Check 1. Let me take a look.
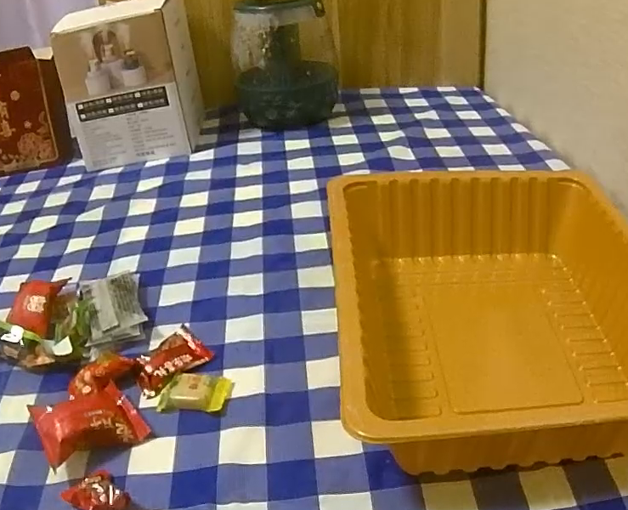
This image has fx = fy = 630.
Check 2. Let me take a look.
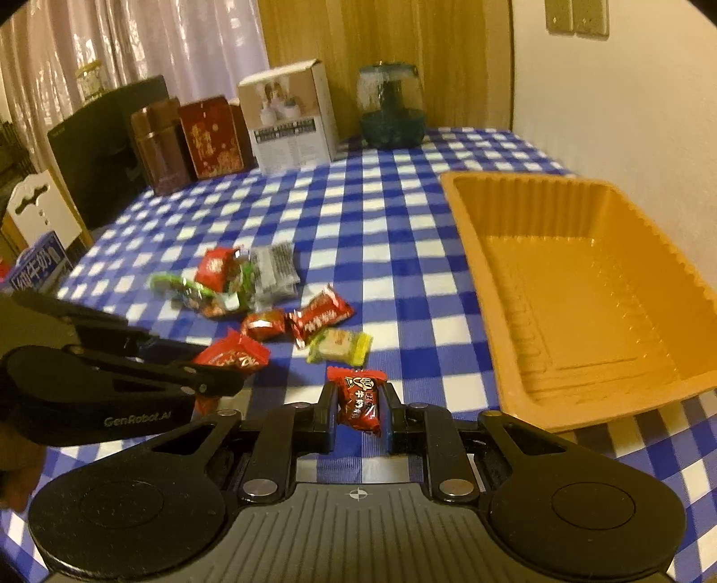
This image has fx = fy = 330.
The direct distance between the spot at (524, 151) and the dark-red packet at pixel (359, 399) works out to 23.9 inches.
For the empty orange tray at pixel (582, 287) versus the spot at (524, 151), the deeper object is the spot at (524, 151).
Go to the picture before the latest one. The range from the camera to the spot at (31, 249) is 23.6 inches.
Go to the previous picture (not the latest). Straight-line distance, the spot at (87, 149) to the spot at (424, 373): 20.8 inches.
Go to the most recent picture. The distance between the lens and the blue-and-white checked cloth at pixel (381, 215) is 15.8 inches.
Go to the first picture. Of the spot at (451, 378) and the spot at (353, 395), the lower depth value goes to the spot at (353, 395).
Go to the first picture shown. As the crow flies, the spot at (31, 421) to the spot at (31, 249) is 10.0 inches.
